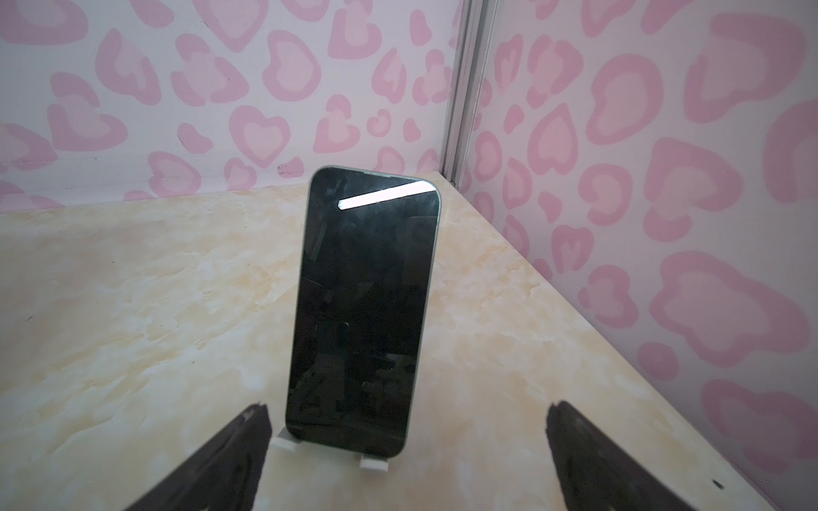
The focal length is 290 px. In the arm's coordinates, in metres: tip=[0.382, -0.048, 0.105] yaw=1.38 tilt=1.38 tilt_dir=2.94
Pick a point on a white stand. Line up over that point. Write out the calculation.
White stand: at (376, 463)
Where the gripper would land: (393, 509)
Gap right in the picture ~ -0.010 m
Gap up in the picture ~ 0.014 m
Picture right, in the arm's axes = (cos(yaw), sin(yaw)) = (cos(1.38), sin(1.38)) = (0.190, 0.982)
Picture up, in the arm's axes = (-sin(yaw), cos(yaw)) = (-0.982, 0.190)
Move = gap right * picture right + gap up * picture up = -0.010 * (0.190, 0.982) + 0.014 * (-0.982, 0.190) = (-0.016, -0.007) m
Target = tip + move = (0.382, -0.048) + (-0.016, -0.007) = (0.366, -0.055) m
Length of the move = sqrt((-0.016)**2 + (-0.007)**2) = 0.017 m
Lined up before the move (within 0.02 m)? 0.017 < 0.02, so yes
